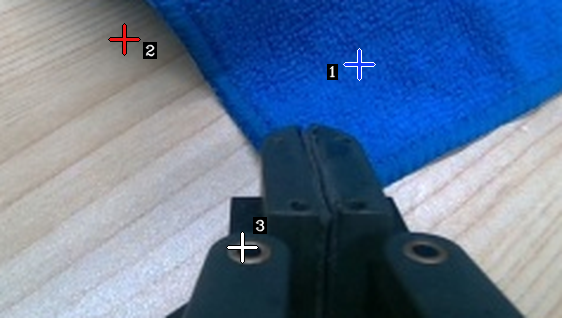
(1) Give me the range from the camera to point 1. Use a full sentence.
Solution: The distance from the camera to point 1 is 119mm.
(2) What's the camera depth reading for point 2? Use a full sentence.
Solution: From where the picture was taken, point 2 is about 132mm away.
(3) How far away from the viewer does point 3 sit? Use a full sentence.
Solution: The photo places point 3 at a depth of 74mm.
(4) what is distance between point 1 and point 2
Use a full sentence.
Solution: A string stretched from point 1 to point 2 would measure 61mm.
